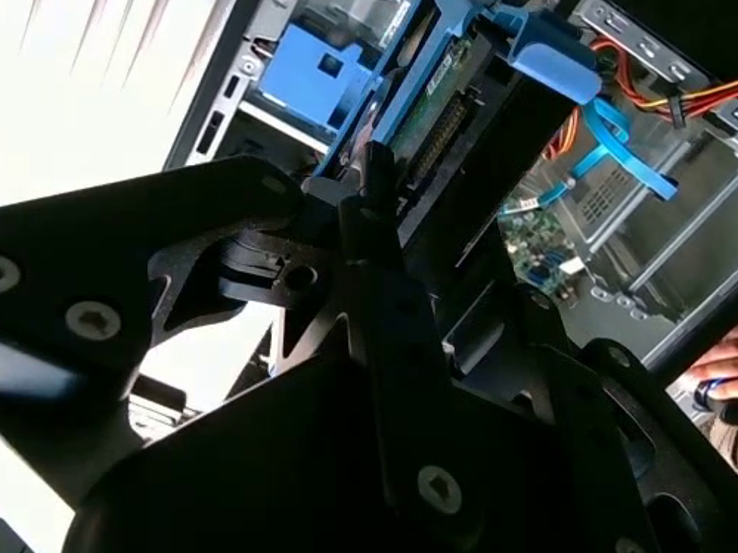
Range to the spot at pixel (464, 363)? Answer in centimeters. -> roughly 12.8 cm
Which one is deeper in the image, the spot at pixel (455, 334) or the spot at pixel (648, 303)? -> the spot at pixel (648, 303)
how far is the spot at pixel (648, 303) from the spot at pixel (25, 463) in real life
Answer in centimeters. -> roughly 40.1 cm
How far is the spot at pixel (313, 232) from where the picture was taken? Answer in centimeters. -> roughly 11.1 cm
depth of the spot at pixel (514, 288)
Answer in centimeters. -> roughly 12.7 cm
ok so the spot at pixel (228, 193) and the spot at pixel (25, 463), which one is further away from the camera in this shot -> the spot at pixel (228, 193)
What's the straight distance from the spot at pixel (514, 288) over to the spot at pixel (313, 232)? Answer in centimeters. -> roughly 4.7 cm
